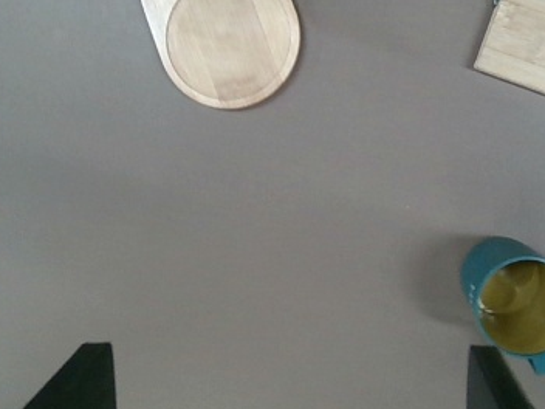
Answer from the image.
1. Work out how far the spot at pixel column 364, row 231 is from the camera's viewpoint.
57.7 cm
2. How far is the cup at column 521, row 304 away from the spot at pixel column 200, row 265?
30.7 cm
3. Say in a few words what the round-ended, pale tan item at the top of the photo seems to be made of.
light-coloured wood
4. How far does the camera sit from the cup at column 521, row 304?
54.3 cm
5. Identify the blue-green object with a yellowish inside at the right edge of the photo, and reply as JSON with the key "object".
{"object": "mug"}
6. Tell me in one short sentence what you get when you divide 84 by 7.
84 divided by 7 is 12.
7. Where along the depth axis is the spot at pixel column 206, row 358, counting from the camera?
61.9 cm
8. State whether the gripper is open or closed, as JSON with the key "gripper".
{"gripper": "open"}
